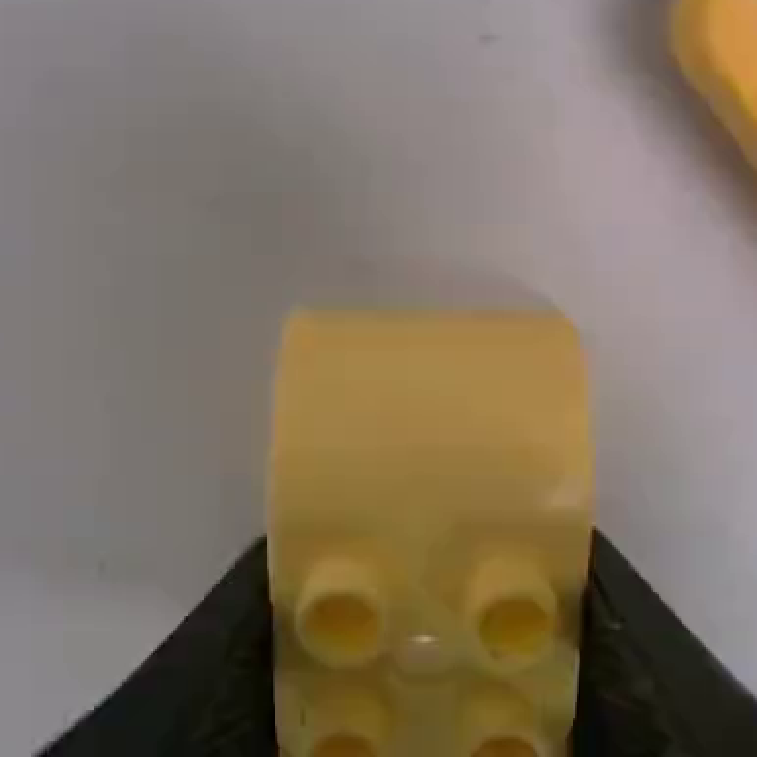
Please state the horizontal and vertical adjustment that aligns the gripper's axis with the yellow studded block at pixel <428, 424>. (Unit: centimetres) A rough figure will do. Left: 0 centimeters, then up: 3 centimeters
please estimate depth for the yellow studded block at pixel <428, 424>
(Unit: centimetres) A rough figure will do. 7 centimeters
